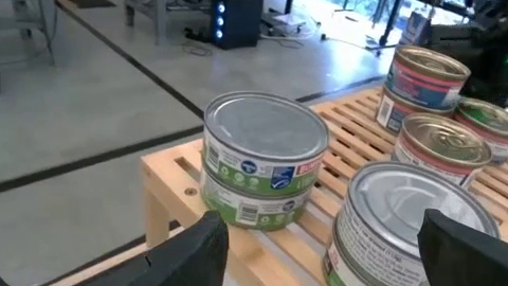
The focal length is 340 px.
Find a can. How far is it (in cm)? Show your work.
Position in the image: (265, 133)
Edges: (204, 141), (326, 147)
Size in the image = √((326 − 204)² + (147 − 141)²) = 122 px
Physical size ≈ 7.8 cm
Distance = focal length × physical size / size in the image = 340 × 7.8 / 122 = 21.7 cm
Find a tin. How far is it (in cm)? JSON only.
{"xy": [484, 118], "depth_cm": 39.5}
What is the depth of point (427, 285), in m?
0.167
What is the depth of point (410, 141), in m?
0.315
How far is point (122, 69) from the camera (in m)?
2.495
